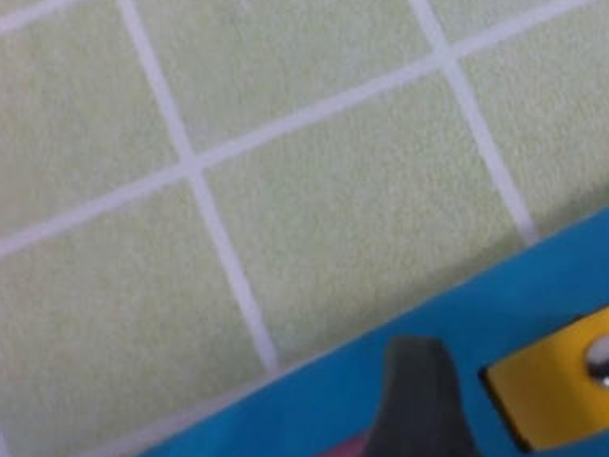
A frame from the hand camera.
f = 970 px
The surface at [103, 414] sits 16.1 centimeters from the camera.
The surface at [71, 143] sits 17.0 centimeters from the camera.
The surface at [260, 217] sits 16.3 centimeters from the camera.
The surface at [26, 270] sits 16.7 centimeters from the camera.
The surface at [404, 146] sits 16.1 centimeters from the camera.
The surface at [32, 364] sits 16.4 centimeters from the camera.
